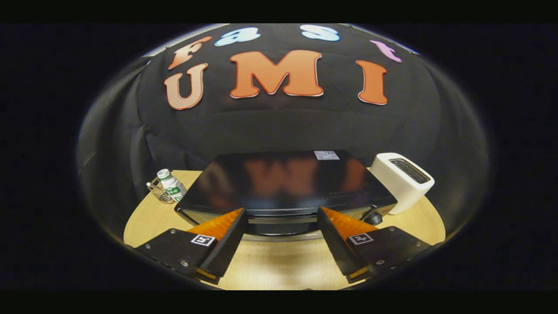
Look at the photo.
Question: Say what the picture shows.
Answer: A two-fingered gripper with orange fingertips faces a glossy black box-like object on a light wooden table, with a white toaster to the right, a small bottle to the left, and letters spelling "Fast UMI" on a black backdrop.

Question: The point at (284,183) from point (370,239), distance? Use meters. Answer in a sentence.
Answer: The vector from the point at (284,183) to point (370,239) has a length of 0.174 metres.

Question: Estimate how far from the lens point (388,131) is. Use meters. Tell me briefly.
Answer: Judging by eye, point (388,131) is 0.483 metres from the camera.

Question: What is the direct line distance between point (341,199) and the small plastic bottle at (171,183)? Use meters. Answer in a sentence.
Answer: The real-world distance between point (341,199) and the small plastic bottle at (171,183) is approximately 0.398 metres.

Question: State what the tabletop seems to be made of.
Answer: It seems to be made of light-coloured wood or a wood-look laminate.

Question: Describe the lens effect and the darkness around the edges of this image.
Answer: The view has strong fisheye distortion, with black filling the area around the curved image.

